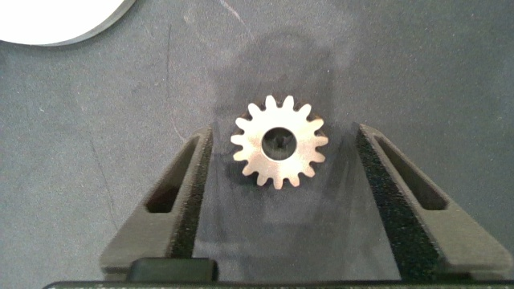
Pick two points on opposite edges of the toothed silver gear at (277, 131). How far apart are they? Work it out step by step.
Physical size ≈ 3.6 cm
Edge pixels: (271, 96), (286, 177)
Size in the image = √((286 - 271)² + (177 - 96)²) = 82 px
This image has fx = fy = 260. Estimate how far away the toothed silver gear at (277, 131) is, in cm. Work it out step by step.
Distance from the camera = focal length × physical size / size in the image = 260 × 3.6 / 82 = 11.4 cm
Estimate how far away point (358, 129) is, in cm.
12.4
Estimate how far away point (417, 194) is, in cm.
9.1
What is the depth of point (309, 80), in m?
0.13
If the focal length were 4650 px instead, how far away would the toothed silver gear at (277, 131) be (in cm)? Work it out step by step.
Distance from the camera = focal length × physical size / size in the image = 4650 × 3.6 / 82 = 204.1 cm
